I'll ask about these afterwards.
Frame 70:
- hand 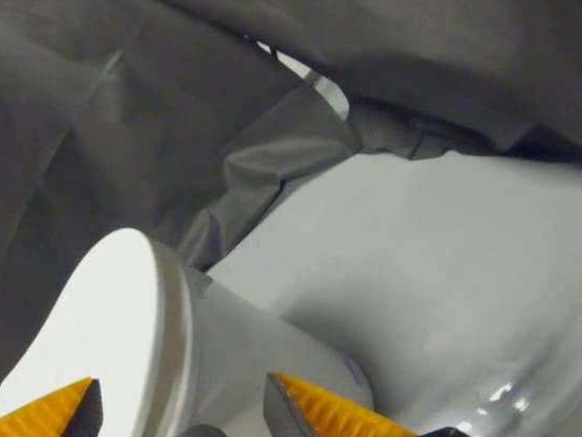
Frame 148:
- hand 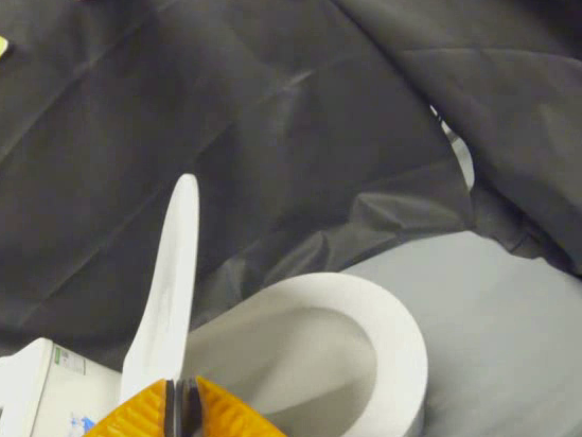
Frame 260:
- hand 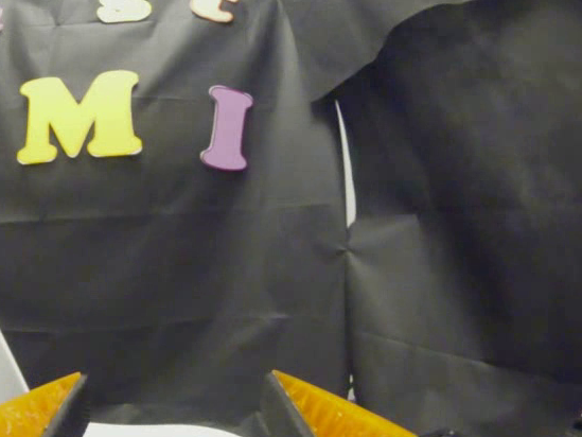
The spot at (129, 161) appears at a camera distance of 36.7 inches.
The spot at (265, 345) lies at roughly 43.1 inches from the camera.
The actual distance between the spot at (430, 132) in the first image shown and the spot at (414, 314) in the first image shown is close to 15.3 inches.
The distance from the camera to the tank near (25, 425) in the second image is 10.3 inches.
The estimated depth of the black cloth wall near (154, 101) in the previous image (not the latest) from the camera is 30.0 inches.
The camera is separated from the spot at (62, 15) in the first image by 20.7 inches.
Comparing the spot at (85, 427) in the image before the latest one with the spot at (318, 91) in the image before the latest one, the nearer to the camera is the spot at (85, 427) in the image before the latest one.
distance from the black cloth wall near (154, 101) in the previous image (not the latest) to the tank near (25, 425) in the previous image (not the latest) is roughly 32.7 inches
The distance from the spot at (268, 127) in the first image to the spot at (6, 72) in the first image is 27.7 inches.
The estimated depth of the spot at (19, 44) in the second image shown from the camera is 20.4 inches.
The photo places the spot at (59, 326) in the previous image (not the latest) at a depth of 36.5 inches.
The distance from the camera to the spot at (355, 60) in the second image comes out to 30.9 inches.
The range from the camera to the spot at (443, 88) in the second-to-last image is 24.7 inches.
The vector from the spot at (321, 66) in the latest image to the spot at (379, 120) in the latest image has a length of 11.8 inches.
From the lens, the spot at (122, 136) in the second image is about 30.2 inches away.
